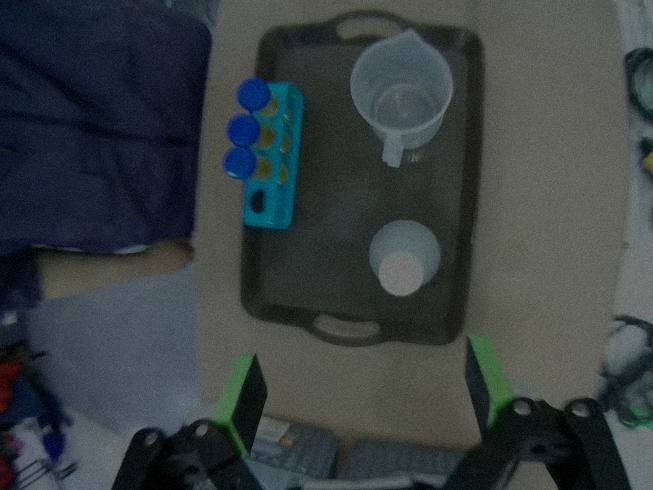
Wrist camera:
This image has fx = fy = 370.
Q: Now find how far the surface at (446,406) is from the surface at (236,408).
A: 43.1 cm
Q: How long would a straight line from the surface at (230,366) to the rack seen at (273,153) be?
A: 32.2 cm
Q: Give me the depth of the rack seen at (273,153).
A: 41.2 cm
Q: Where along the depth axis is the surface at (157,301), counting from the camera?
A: 164.5 cm
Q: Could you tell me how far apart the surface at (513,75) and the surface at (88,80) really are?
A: 51.7 cm
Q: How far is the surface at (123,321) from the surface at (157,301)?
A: 29.0 cm
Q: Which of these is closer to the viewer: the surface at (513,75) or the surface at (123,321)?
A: the surface at (513,75)
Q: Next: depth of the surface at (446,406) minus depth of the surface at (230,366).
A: -7.0 cm
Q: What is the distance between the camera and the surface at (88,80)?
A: 33.4 cm
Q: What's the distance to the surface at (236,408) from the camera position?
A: 10.8 cm
